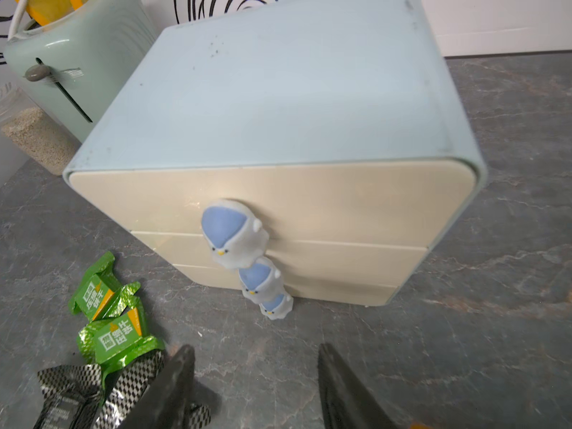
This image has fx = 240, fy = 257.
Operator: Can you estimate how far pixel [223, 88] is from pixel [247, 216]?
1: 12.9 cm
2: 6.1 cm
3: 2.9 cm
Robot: 2
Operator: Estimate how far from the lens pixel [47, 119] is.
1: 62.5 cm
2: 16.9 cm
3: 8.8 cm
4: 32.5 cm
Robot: 4
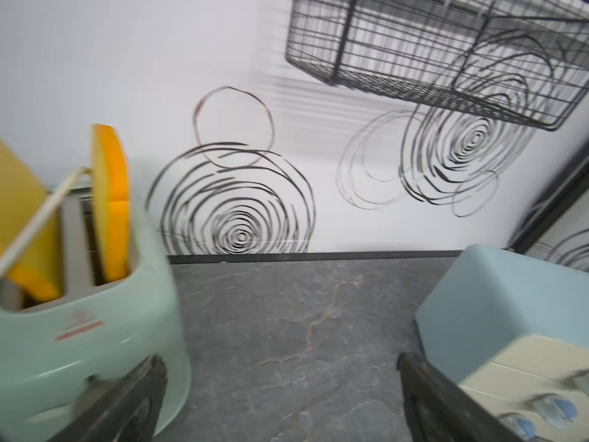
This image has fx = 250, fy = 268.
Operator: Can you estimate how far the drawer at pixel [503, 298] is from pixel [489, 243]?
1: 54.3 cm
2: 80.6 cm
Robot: 1
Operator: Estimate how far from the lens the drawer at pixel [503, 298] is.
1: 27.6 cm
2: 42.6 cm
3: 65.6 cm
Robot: 1
